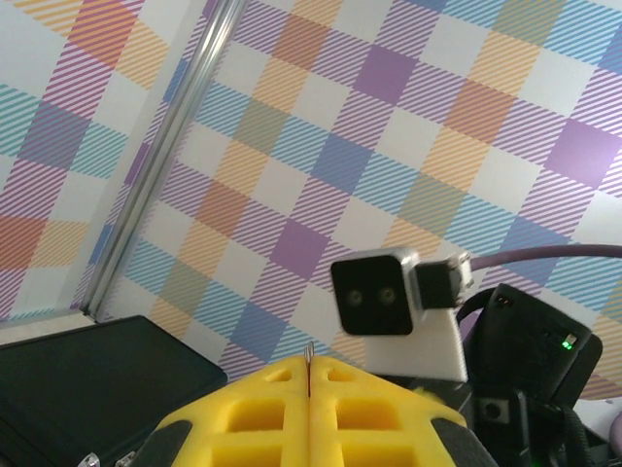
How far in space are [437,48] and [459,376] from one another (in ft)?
2.153

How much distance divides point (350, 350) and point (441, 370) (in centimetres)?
52.2

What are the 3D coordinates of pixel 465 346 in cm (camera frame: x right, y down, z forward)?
(10.0, 7.0, 23.8)

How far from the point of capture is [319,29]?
0.726 meters

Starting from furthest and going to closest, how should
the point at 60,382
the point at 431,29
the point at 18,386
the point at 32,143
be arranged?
the point at 431,29 > the point at 32,143 > the point at 60,382 > the point at 18,386

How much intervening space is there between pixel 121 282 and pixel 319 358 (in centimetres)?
81.0

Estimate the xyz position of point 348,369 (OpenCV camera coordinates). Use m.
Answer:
(0.009, 0.029, 0.082)

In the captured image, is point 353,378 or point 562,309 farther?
point 562,309

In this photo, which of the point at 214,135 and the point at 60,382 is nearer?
the point at 60,382

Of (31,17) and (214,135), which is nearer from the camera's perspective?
(31,17)

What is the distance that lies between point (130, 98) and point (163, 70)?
88mm

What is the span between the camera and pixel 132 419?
43.5 cm

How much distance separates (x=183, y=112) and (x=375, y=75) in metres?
0.378

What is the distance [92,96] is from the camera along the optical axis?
1.942ft

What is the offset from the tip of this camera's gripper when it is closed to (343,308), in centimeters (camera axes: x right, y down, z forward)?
(1.9, 0.4, 10.9)

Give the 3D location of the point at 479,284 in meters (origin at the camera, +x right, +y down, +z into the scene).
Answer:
(0.296, 0.084, 0.645)

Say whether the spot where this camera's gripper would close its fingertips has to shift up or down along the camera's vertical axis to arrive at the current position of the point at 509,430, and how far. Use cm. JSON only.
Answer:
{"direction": "down", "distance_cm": 4.8}

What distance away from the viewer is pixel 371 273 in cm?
19.1

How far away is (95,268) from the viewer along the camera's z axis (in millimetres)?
770

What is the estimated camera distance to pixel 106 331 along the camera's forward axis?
578mm

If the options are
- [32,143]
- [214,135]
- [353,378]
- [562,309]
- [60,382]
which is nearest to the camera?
[353,378]

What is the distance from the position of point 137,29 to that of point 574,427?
730mm

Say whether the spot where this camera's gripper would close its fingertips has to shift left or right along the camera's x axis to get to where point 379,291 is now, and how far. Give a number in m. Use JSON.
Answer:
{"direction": "right", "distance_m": 0.036}

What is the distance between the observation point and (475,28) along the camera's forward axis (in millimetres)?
662

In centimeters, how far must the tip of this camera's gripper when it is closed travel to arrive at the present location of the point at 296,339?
63.8

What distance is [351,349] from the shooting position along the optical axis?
27.06 inches

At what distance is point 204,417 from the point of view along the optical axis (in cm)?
6.5
